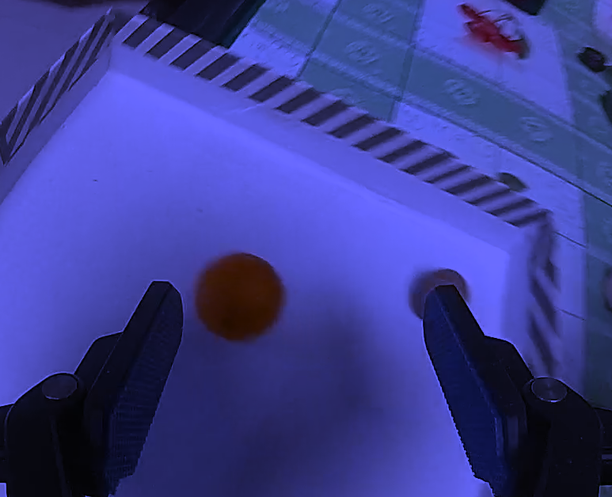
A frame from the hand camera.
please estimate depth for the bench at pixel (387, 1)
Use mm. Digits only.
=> 323
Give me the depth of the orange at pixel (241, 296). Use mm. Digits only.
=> 160
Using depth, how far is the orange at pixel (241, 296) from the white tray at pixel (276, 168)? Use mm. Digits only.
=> 75
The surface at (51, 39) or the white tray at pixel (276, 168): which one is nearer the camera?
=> white tray at pixel (276, 168)
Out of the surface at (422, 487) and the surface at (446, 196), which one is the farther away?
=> surface at (446, 196)
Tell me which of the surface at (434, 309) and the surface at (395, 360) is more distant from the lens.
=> surface at (395, 360)
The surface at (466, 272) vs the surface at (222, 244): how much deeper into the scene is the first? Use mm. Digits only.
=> 32
